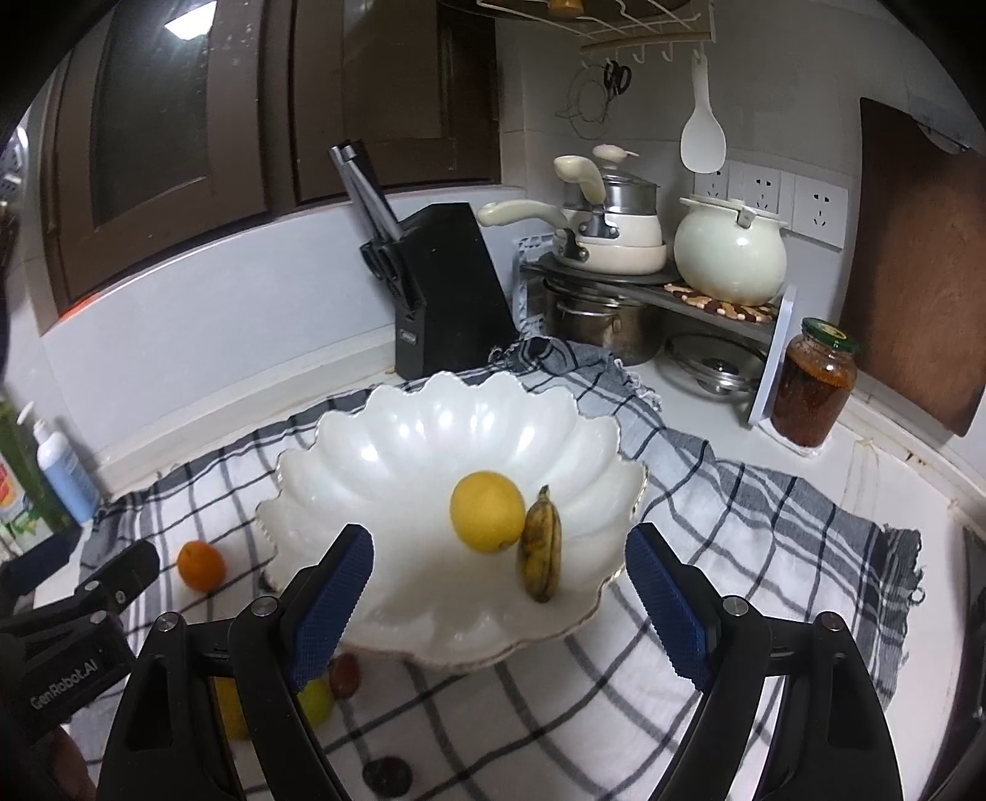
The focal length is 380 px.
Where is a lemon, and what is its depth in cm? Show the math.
Position in the image: (487, 510)
Edge pixels: (487, 471), (487, 552)
Span in pixels = 552 - 471 = 81 px
Physical span ≈ 5.9 cm
Depth = focal length · physical span / span in pixels = 380 · 5.9 / 81 = 27.7 cm
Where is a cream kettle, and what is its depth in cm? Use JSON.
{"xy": [607, 226], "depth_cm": 44.1}
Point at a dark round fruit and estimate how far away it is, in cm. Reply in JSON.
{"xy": [344, 668], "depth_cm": 19.2}
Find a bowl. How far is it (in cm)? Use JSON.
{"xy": [439, 604], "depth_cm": 24.4}
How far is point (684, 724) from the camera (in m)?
0.160
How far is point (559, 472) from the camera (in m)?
0.335
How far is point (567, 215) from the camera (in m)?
0.464
